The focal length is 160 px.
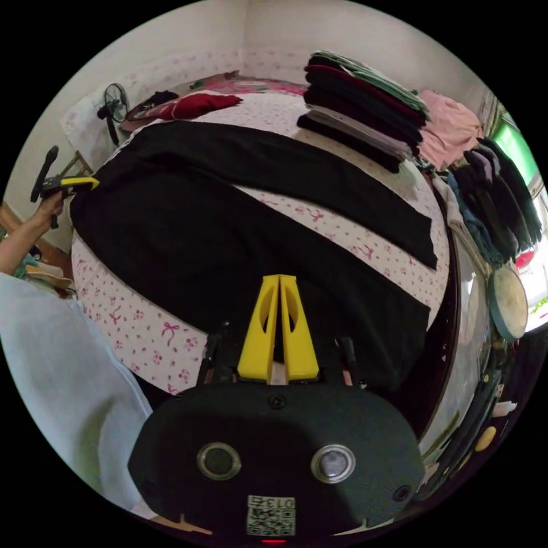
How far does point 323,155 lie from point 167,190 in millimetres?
355

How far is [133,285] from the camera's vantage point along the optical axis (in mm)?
193

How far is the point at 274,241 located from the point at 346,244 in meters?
0.119

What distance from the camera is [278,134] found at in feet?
1.069

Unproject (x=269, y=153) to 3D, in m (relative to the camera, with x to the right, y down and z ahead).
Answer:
(-0.013, -0.271, 0.290)

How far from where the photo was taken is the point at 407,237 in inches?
10.48

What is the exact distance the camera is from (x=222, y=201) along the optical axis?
0.241 metres

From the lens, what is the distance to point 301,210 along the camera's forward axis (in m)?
0.257

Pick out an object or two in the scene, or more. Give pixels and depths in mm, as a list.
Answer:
- bed (366,252): 246 mm

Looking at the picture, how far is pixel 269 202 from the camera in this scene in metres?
0.256

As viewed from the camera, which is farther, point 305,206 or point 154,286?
point 305,206

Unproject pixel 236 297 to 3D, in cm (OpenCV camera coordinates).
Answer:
(-4.9, 2.5, 20.1)

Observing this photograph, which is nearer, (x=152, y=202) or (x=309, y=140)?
(x=152, y=202)

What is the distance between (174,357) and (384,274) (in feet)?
1.136

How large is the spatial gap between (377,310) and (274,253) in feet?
0.590

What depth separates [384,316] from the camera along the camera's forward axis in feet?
0.698

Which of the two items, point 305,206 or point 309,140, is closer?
point 305,206

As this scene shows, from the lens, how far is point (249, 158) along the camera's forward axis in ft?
0.915
